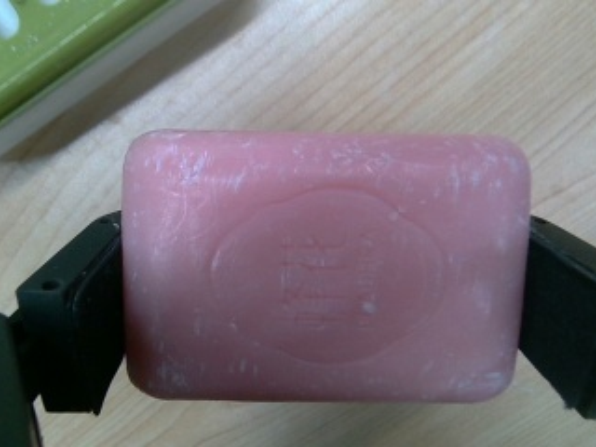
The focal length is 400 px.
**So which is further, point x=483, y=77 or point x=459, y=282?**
point x=483, y=77

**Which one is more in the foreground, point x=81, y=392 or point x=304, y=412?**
point x=81, y=392

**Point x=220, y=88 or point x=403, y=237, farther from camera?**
point x=220, y=88

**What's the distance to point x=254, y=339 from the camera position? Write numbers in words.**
seventy-three millimetres

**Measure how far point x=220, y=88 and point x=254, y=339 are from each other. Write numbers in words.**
ninety-one millimetres

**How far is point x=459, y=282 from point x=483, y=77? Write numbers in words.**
ninety-three millimetres

